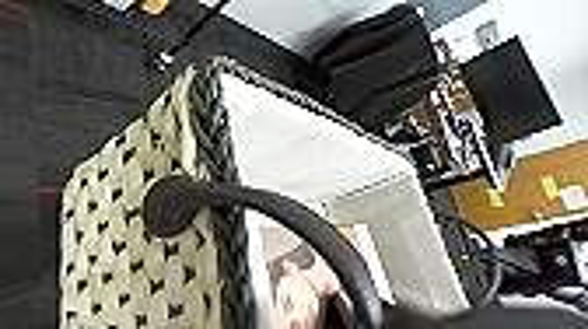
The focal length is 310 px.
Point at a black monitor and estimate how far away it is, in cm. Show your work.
Position in the image: (502, 82)
Endpoints: (487, 54), (528, 136)
Span in the image = sqrt((528 - 487)^2 + (136 - 54)^2) = 92 px
Actual span ≈ 55.6 cm
Distance from the camera = focal length * actual span / span in the image = 310 * 55.6 / 92 = 187.3 cm
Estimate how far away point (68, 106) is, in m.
0.994
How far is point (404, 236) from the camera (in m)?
0.410
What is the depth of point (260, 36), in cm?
185.3
